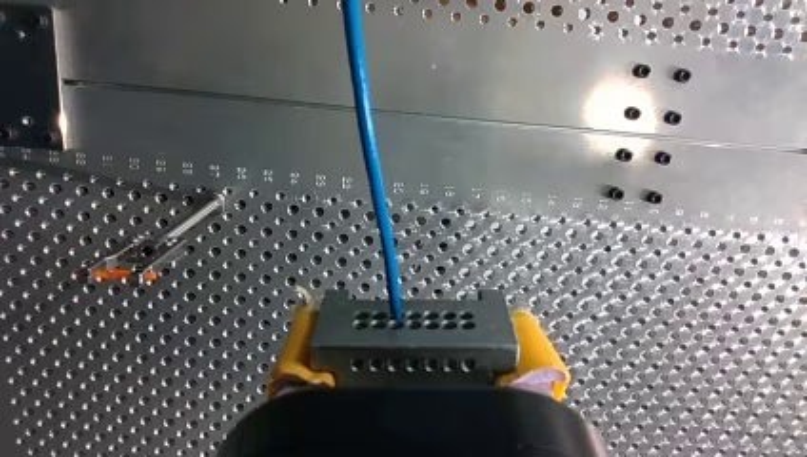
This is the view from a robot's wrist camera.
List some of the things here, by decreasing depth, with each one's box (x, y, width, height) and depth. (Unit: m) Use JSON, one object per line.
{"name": "black screw", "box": [42, 131, 19, 14], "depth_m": 0.422}
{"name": "black screw", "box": [664, 110, 17, 16], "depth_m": 0.422}
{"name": "black screw", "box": [0, 126, 19, 15], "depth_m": 0.421}
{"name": "black metal plate", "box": [0, 4, 63, 146], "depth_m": 0.411}
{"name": "black screw", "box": [21, 15, 28, 14], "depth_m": 0.398}
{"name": "metal tool with orange tips", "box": [74, 194, 151, 90], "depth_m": 0.309}

